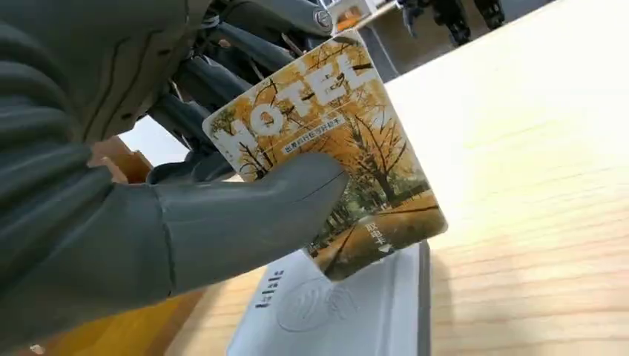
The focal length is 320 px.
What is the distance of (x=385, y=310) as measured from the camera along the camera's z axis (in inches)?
4.89

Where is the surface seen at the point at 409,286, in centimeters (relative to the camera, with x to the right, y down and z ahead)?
(3.8, 4.3, 12.8)

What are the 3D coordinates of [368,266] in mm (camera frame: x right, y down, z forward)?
(26, 41, 151)

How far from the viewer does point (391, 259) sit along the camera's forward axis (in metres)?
0.148

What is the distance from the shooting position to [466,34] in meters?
2.224

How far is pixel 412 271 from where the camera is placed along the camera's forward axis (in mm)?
135

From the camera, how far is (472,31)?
2237 mm

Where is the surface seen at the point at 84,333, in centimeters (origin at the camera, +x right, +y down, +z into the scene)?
(-14.8, 9.9, 20.6)

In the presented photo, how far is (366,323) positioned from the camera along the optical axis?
124mm

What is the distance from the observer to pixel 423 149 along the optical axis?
27.6 centimetres

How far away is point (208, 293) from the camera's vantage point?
273 millimetres

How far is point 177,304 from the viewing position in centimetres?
25.5
